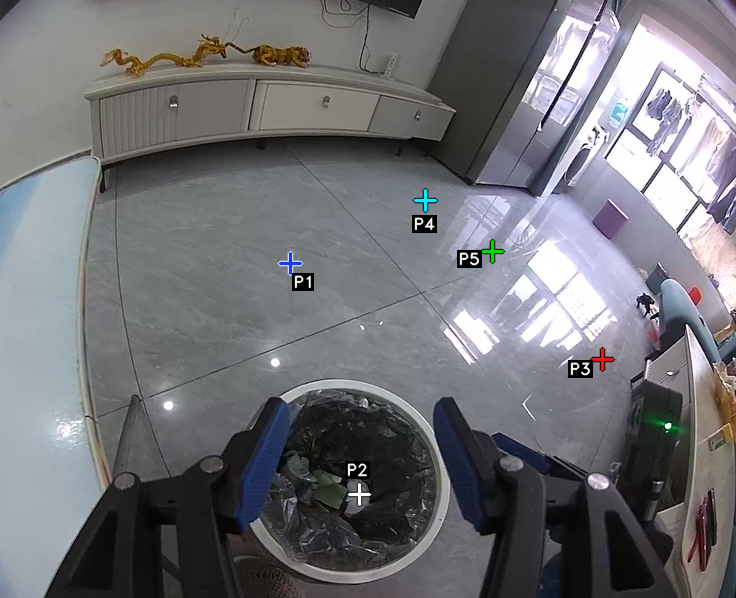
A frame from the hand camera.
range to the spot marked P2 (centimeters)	40
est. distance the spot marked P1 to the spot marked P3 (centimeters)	140
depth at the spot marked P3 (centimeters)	115
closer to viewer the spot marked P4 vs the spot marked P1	spot marked P1
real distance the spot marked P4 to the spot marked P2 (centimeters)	130
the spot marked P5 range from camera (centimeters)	133
